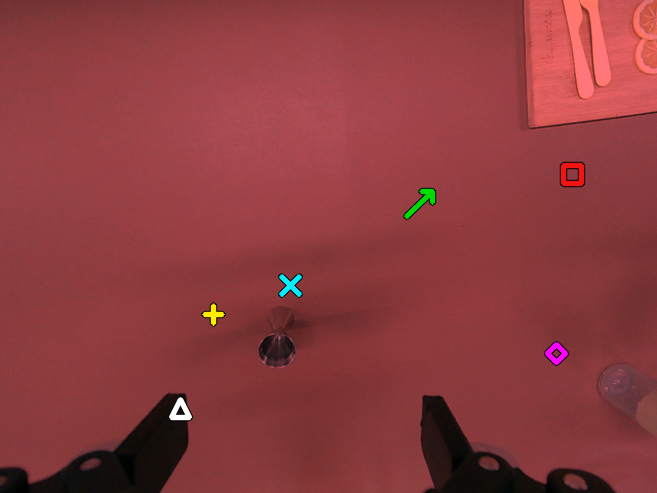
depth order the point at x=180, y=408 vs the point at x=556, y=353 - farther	the point at x=556, y=353
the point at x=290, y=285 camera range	608mm
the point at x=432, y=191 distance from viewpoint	597mm
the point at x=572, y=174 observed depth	609mm
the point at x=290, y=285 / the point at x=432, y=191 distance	258mm
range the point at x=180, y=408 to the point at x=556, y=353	693mm
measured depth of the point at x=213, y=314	606mm
